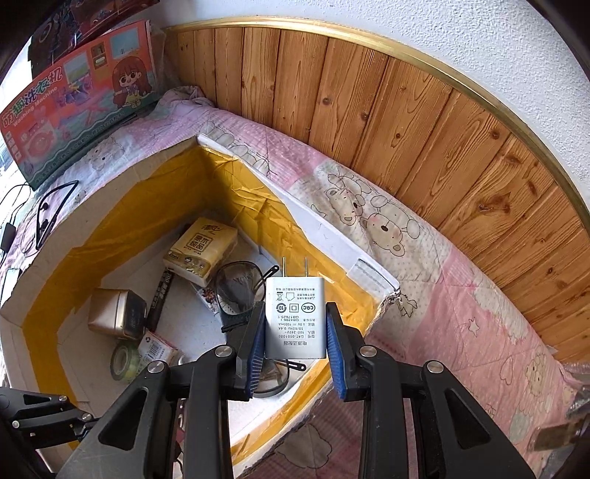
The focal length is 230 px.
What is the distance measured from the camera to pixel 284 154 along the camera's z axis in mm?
317

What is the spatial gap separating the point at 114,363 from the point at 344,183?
0.36m

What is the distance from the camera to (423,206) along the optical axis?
1.009 feet

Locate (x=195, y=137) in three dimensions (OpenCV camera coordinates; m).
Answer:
(-0.092, -0.108, 0.178)

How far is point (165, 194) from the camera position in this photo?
7.90 inches

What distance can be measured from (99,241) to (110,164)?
28.5 centimetres

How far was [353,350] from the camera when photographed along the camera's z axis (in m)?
0.08

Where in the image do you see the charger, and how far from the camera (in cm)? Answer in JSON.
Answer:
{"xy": [296, 317], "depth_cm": 10.4}

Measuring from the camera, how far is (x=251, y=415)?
172mm

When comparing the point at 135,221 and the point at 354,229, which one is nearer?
the point at 135,221

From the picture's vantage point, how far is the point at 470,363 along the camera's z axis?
0.21 meters

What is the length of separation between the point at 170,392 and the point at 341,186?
0.939ft

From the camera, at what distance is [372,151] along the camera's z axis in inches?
10.79

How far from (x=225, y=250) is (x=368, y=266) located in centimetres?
13.9

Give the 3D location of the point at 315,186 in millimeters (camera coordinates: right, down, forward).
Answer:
(27, -87, 287)

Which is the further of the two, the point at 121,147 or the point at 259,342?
the point at 121,147

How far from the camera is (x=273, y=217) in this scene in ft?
0.58

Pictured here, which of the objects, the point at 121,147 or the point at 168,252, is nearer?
the point at 168,252
